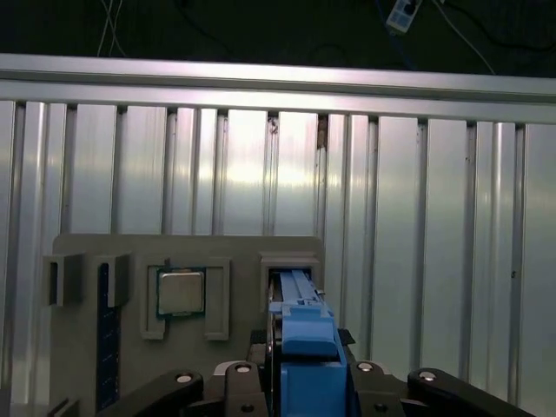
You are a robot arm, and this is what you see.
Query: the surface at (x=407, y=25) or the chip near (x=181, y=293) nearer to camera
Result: the chip near (x=181, y=293)
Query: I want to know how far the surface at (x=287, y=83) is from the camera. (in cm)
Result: 27.4 cm
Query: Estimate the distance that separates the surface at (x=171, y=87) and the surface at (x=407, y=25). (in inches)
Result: 43.7 in
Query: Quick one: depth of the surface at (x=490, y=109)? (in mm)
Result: 275 mm
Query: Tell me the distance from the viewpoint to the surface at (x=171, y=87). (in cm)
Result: 27.5 cm
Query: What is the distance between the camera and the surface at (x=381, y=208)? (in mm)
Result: 275 mm
